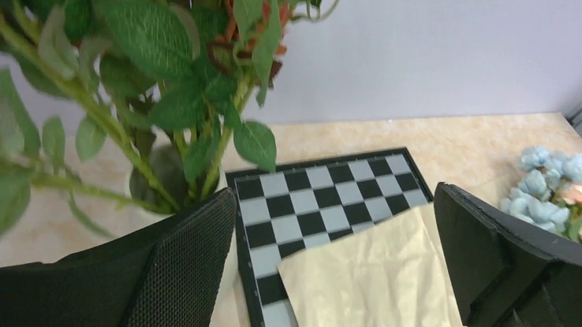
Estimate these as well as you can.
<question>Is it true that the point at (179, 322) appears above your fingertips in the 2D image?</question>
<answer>Nope.</answer>
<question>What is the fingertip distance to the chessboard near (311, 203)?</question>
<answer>Looks like 35.3 cm.</answer>
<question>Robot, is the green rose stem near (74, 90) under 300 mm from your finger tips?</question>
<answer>Yep.</answer>
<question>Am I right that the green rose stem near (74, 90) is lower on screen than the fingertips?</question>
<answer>Nope.</answer>
